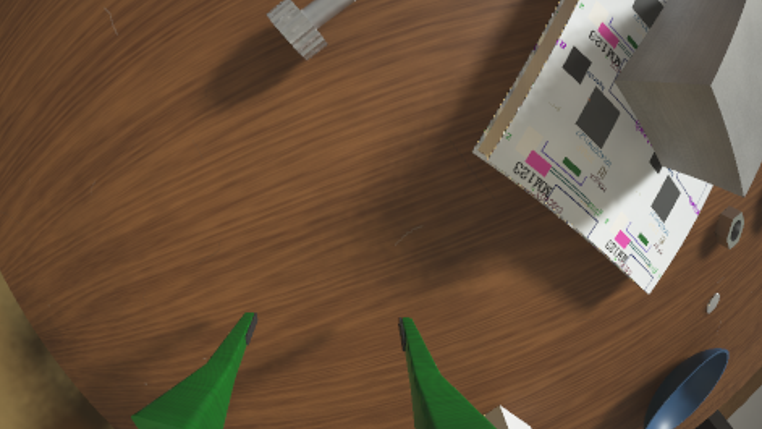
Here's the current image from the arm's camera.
1. Should the hand be moved left or right to match up with the point at 209,350?
left
2. What's the planar correction from the current tool axis to the bowl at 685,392, in millimeters?
right by 357 mm; down by 151 mm
3. Tell me the sideways distance I'd have to cover to line up with the point at 546,318. Report lengths in millimeters.
right by 119 mm
4. Which way to the block at 686,88 from the tool tip, left or right?
right
